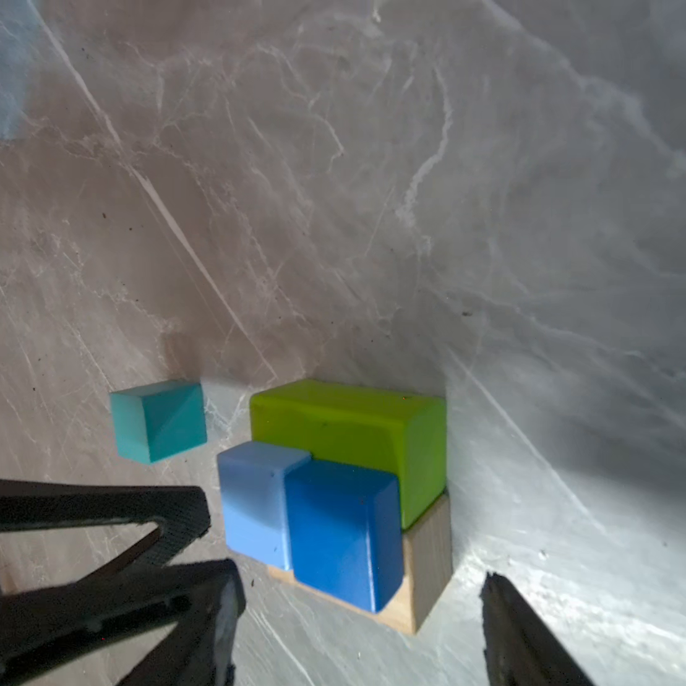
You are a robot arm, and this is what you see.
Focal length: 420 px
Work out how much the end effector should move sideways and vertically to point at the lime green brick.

3 millimeters left, 16 millimeters up

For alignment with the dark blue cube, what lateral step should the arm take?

3 millimeters left

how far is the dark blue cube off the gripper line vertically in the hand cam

1 millimeter up

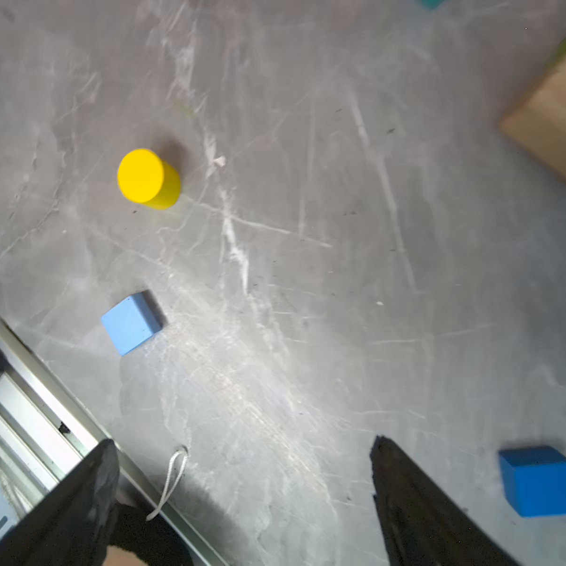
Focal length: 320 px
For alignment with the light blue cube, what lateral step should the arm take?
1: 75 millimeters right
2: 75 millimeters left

2

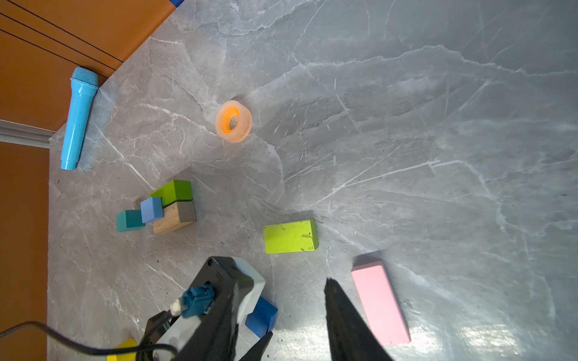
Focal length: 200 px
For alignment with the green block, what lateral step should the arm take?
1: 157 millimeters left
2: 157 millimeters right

1

